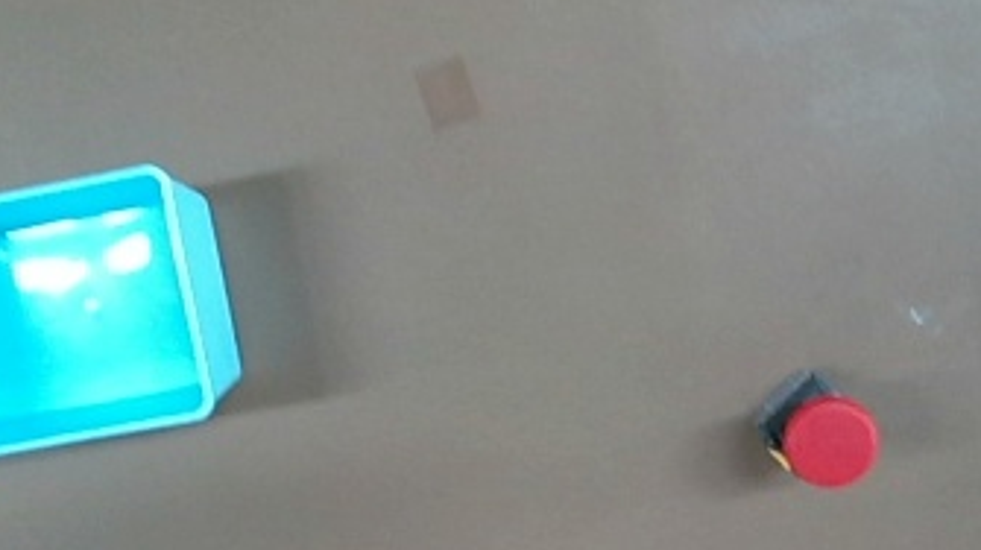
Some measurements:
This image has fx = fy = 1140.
Please work out how wide the red button located at (833, 440) is.

4.0 cm.

Estimate depth: the red button located at (833, 440).

46.7 cm.

